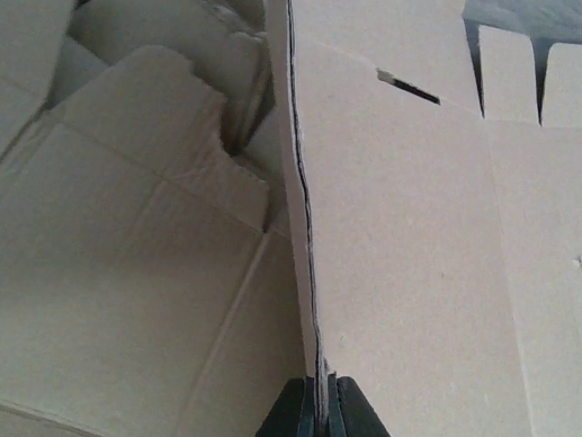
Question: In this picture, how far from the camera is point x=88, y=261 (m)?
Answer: 0.169 metres

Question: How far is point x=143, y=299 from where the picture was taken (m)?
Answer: 0.173 metres

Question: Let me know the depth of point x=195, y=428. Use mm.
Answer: 177 millimetres

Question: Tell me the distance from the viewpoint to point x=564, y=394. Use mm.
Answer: 273 millimetres

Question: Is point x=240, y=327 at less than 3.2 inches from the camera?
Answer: nope

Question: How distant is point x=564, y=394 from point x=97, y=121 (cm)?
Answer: 31.4 centimetres

